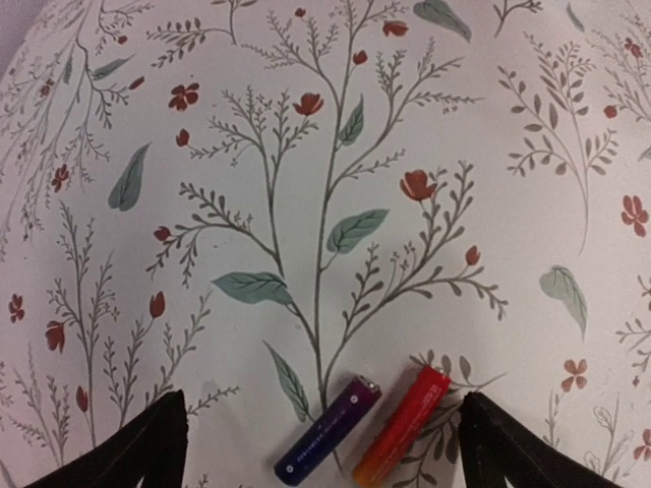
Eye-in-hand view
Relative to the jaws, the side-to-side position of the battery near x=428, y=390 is 1.2 in to the right.
